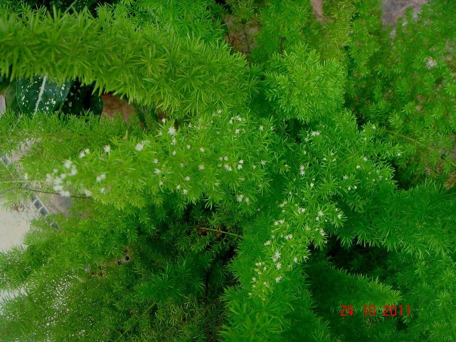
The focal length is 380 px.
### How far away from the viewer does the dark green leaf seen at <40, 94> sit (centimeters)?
In this image, the depth of the dark green leaf seen at <40, 94> is roughly 63cm.

